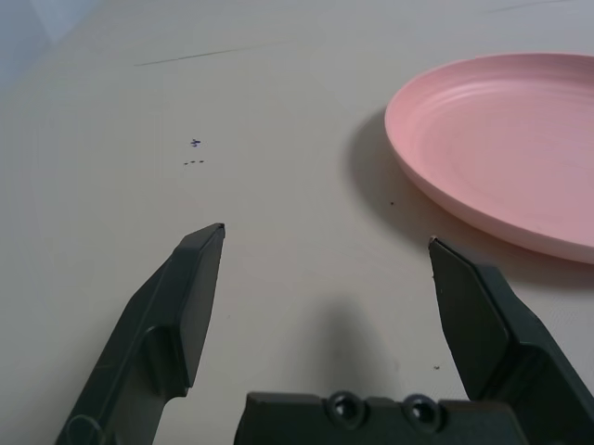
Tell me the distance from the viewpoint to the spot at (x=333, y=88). 31.8 centimeters
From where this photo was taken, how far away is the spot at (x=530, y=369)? 7.8 centimeters
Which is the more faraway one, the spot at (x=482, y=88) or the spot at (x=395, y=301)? The spot at (x=482, y=88)
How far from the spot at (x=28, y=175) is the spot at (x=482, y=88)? 35.3 centimeters
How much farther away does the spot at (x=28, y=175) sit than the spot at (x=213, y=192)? 4.0 centimeters
